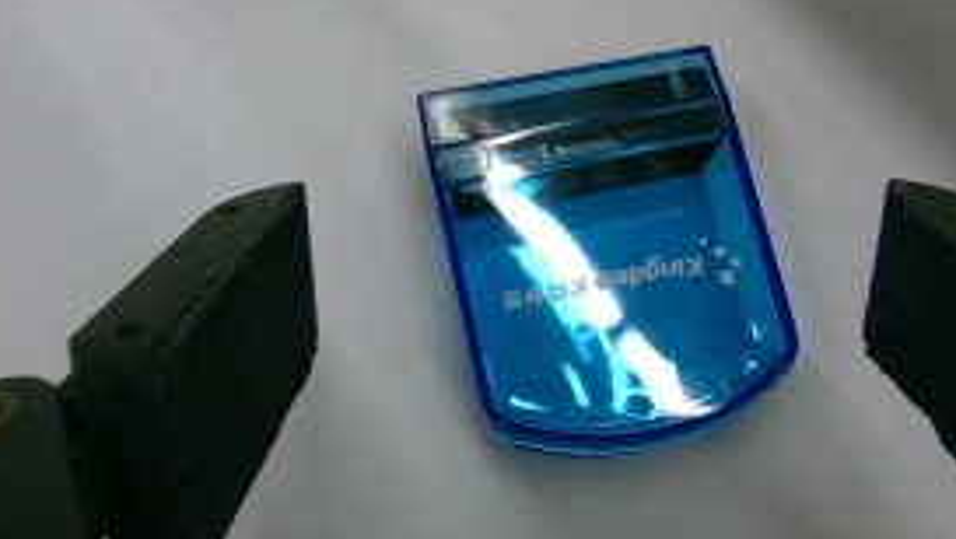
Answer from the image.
What is the distance between the camera and the blue case in centimetres? Round it.
Answer:
About 11 centimeters.
teleop here, will the blue case fit between the pads at 8 centimeters open? Answer yes or no.
Answer:
Yes.
